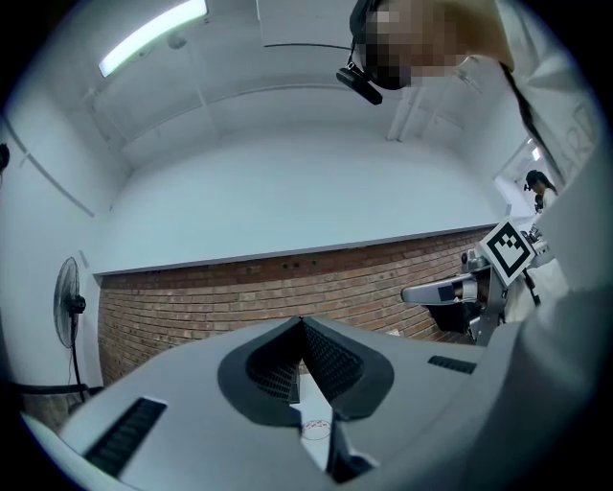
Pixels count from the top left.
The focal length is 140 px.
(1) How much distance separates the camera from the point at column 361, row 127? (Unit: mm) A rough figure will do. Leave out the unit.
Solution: 1690
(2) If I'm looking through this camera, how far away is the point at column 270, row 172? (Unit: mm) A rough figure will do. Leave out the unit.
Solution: 1182
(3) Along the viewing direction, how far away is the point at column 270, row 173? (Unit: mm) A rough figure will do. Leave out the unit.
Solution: 1177
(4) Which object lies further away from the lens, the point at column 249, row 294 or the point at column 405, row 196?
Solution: point at column 405, row 196
